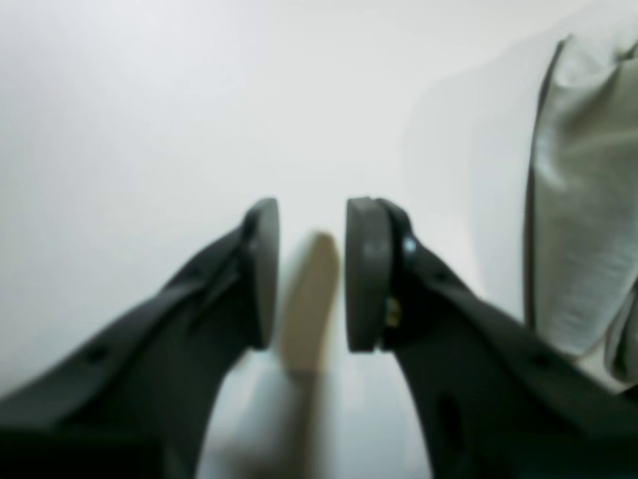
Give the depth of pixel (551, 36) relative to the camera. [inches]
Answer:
7.0
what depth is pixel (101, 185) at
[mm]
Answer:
96
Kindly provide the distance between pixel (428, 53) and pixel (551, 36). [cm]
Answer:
8.5
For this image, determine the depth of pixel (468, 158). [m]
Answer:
0.162
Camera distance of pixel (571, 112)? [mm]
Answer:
189
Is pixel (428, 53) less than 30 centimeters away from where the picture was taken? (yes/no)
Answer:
yes
